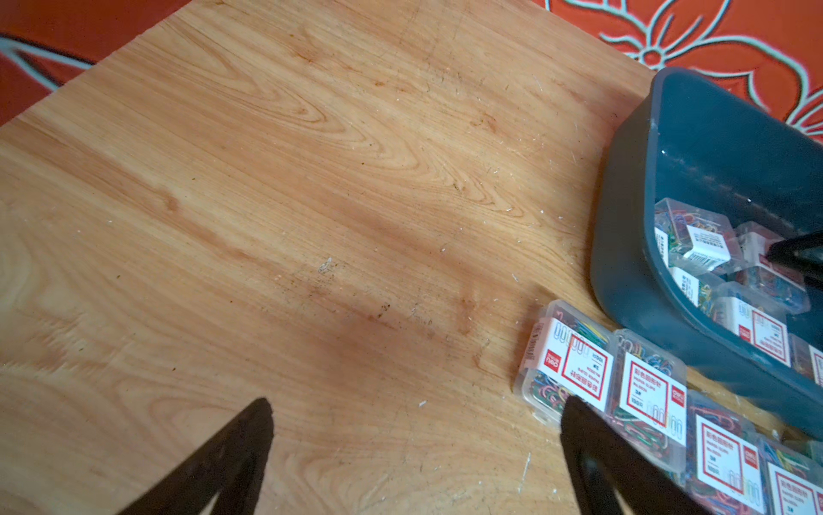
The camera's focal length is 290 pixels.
In the image from the wrist camera, what shift lines the gripper up on the dark teal plastic tray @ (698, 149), in centimetres? Format: JSON Use signs: + is right and down.

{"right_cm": 29.9, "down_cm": -3.9}

How far from the camera would you say the dark teal plastic tray is, in centimetres? Format: JSON

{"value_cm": 30.4}

